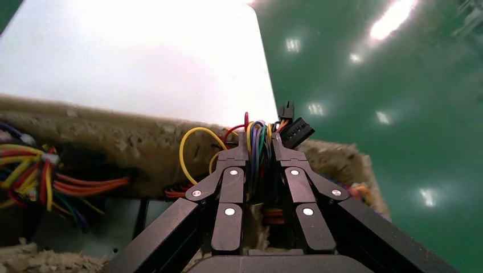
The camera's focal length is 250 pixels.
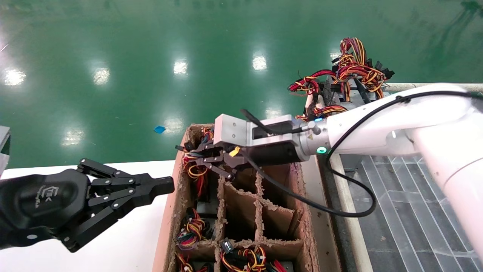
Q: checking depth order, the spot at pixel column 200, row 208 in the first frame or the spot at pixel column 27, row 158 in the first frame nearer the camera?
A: The spot at pixel column 200, row 208 in the first frame
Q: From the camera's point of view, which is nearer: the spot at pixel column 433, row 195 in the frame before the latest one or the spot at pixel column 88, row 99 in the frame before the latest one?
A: The spot at pixel column 88, row 99 in the frame before the latest one
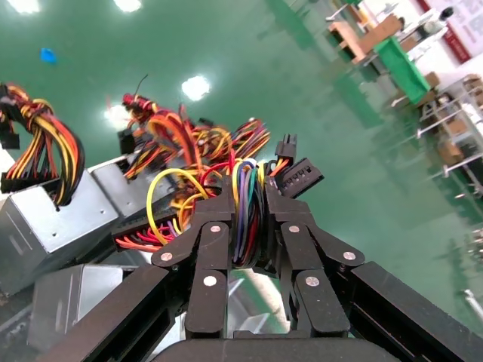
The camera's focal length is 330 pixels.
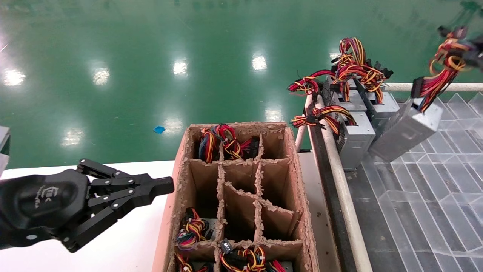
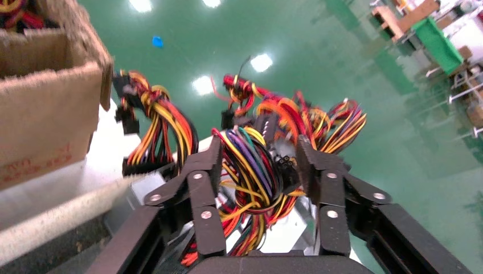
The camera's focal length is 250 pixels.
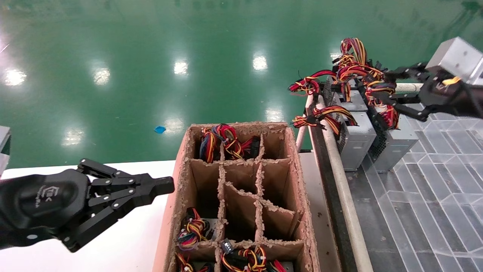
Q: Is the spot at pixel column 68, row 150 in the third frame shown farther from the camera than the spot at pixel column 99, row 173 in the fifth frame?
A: No
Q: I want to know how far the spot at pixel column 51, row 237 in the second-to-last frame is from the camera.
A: 8.9 inches
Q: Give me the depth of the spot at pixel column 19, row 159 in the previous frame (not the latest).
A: 11.7 inches
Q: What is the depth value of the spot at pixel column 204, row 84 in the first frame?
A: 22.6 inches
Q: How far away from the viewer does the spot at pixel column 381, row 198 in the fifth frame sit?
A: 4.0 inches
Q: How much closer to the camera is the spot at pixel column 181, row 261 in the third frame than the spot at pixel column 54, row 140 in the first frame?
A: 3.0 inches
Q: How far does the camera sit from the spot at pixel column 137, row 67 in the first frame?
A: 21.4 inches
